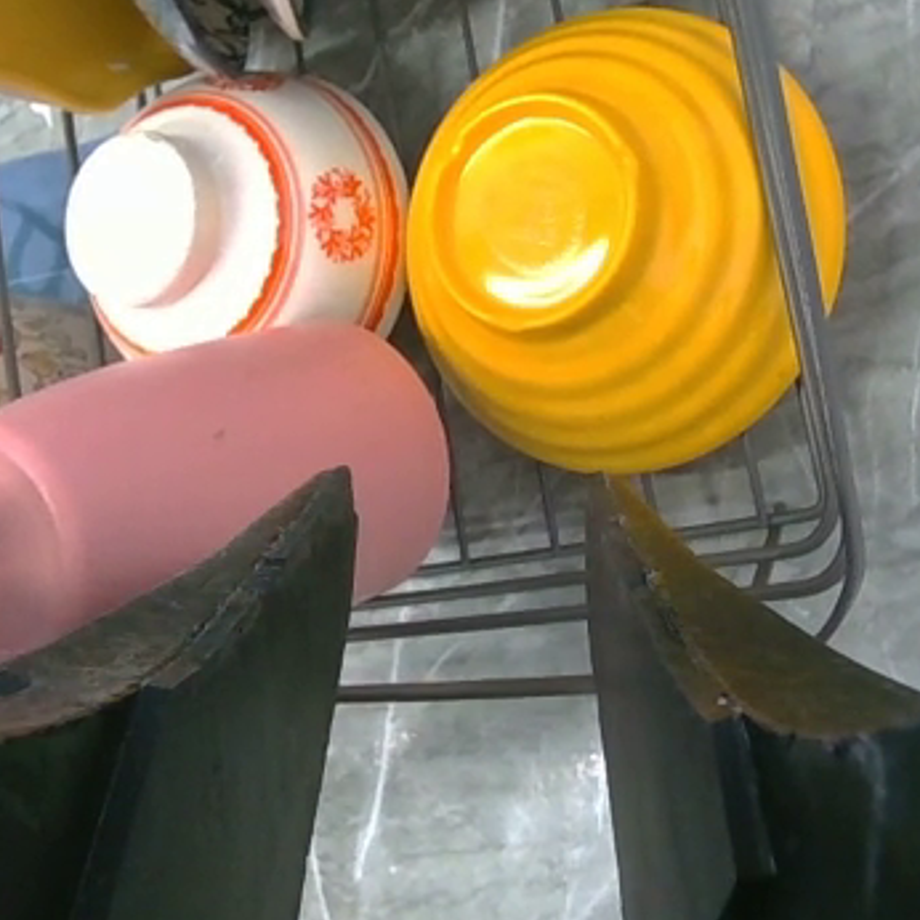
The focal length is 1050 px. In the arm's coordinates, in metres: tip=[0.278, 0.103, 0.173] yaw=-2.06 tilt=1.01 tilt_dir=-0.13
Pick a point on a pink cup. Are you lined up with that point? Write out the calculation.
Pink cup: at (65, 503)
Spot straight below the gripper: (772, 458)
Gap right in the image ~ -0.087 m
Gap up in the image ~ -0.004 m
Image right, in the arm's axes = (cos(yaw), sin(yaw)) = (cos(-2.06), sin(-2.06)) = (-0.470, -0.883)
Image up, in the arm's axes = (-sin(yaw), cos(yaw)) = (0.883, -0.470)
Move = gap right * image right + gap up * image up = -0.087 * (-0.470, -0.883) + (-0.004) * (0.883, -0.470) = (0.037, 0.079) m
Goal = tip + move = (0.278, 0.103) + (0.037, 0.079) = (0.315, 0.182) m
Distance to move = sqrt(0.037**2 + 0.079**2) = 0.087 m
Lined up (within 0.02 m)? 0.087 >= 0.02, so no
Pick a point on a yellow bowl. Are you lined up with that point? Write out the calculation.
Yellow bowl: at (596, 291)
Spot straight below the gripper: (772, 458)
Gap right in the image ~ -0.019 m
Gap up in the image ~ 0.041 m
Image right, in the arm's axes = (cos(yaw), sin(yaw)) = (cos(-2.06), sin(-2.06)) = (-0.470, -0.883)
Image up, in the arm's axes = (-sin(yaw), cos(yaw)) = (0.883, -0.470)
Move = gap right * image right + gap up * image up = -0.019 * (-0.470, -0.883) + 0.041 * (0.883, -0.470) = (0.045, -0.002) m
Goal = tip + move = (0.278, 0.103) + (0.045, -0.002) = (0.323, 0.101) m
Distance to move = sqrt(0.045**2 + (-0.002)**2) = 0.045 m
Lined up (within 0.02 m)? 0.045 >= 0.02, so no
